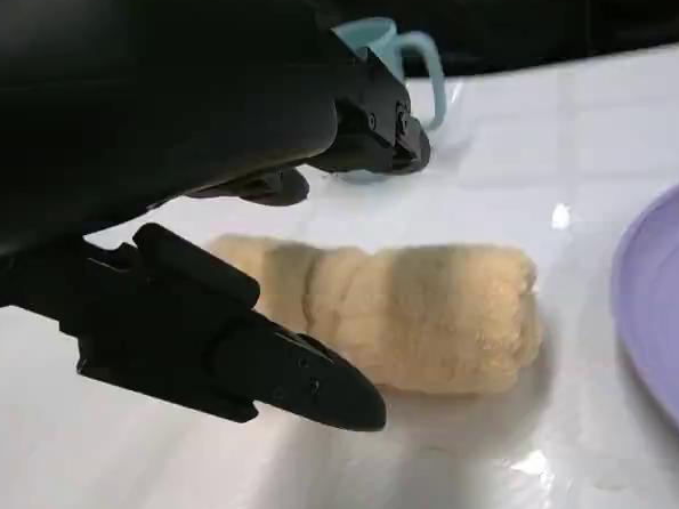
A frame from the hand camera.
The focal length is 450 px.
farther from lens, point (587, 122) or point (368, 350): point (587, 122)
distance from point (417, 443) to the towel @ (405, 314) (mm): 60
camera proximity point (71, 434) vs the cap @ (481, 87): not in the image
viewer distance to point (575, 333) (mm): 205
